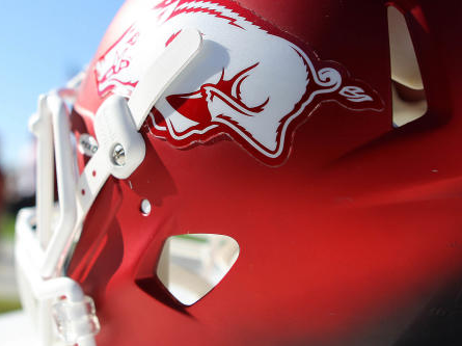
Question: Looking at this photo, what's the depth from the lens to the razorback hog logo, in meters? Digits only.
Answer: 0.436

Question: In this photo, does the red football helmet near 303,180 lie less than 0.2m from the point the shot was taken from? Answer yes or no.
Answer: No.

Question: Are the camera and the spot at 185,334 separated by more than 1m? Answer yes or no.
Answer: No.

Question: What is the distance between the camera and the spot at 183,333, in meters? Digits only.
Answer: 0.443

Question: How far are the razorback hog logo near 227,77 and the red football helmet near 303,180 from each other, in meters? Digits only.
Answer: 0.064

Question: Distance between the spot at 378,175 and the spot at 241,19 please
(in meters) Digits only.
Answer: 0.106

